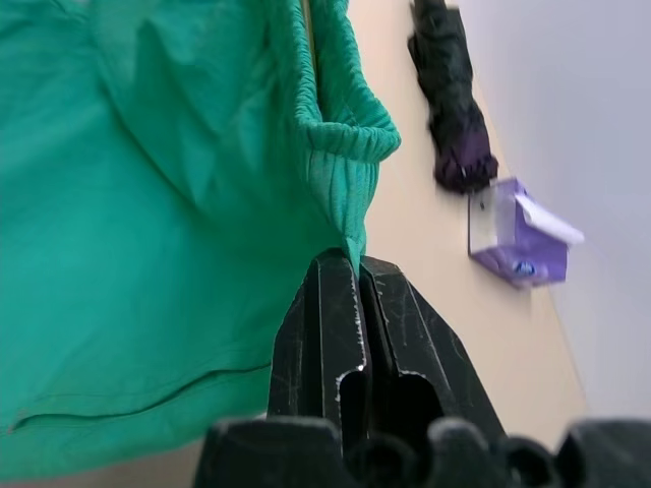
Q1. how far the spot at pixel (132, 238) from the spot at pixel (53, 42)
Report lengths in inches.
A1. approx 4.4in

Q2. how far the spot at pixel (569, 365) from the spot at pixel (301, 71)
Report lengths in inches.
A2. approx 24.0in

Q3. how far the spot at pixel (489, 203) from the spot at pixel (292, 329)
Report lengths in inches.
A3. approx 18.6in

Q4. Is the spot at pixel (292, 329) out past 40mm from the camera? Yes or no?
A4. yes

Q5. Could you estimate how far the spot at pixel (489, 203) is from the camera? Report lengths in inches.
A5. The camera is 19.2in from the spot at pixel (489, 203).

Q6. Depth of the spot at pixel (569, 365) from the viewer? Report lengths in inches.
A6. Roughly 21.8in.

